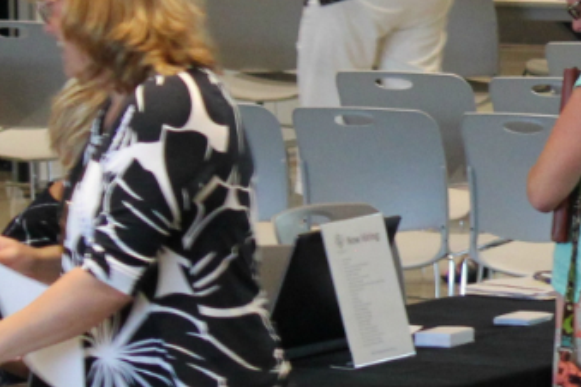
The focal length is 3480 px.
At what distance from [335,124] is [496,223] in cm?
56

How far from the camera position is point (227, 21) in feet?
49.6

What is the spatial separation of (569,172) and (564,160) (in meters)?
0.02

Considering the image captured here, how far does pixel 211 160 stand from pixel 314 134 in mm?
6259

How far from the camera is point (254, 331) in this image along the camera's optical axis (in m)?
4.12

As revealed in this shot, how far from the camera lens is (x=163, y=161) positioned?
393 centimetres

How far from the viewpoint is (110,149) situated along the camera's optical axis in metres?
4.00

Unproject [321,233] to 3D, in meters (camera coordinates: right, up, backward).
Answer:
(0.05, -0.07, -5.92)

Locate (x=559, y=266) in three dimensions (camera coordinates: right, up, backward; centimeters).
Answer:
(44, -12, -573)

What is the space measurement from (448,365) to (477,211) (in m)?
4.05

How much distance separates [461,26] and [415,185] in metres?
4.39

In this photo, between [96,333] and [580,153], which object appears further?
[580,153]

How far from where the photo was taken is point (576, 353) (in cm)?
567

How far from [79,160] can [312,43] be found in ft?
26.8

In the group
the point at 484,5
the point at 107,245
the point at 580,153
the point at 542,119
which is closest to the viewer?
the point at 107,245

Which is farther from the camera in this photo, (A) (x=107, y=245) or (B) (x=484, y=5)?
(B) (x=484, y=5)

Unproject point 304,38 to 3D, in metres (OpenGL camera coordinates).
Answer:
(0.05, 0.55, -12.46)

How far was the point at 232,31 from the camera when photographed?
49.7 ft

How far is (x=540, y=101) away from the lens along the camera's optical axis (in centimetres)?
1102

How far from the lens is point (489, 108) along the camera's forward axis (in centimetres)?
1514

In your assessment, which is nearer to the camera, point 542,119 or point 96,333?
point 96,333

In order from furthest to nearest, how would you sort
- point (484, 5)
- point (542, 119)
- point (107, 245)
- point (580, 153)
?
1. point (484, 5)
2. point (542, 119)
3. point (580, 153)
4. point (107, 245)

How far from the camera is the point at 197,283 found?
13.2 ft
